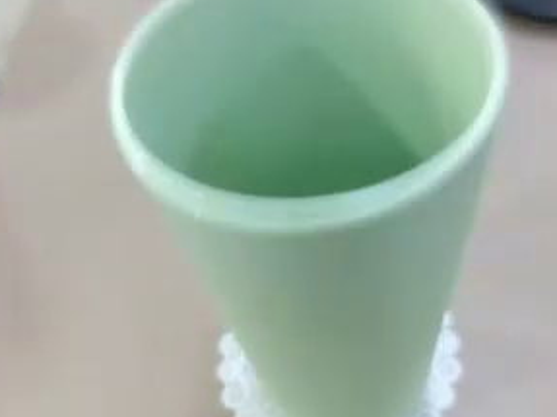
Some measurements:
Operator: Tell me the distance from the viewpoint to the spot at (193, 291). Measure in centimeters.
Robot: Close to 31 cm.
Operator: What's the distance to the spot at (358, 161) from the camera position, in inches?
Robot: It's 9 in away.
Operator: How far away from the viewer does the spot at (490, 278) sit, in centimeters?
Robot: Roughly 30 cm.
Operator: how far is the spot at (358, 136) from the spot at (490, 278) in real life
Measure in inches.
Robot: The distance is about 5 in.
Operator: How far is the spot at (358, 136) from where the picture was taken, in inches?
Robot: About 8 in.
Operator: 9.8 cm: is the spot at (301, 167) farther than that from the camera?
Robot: yes
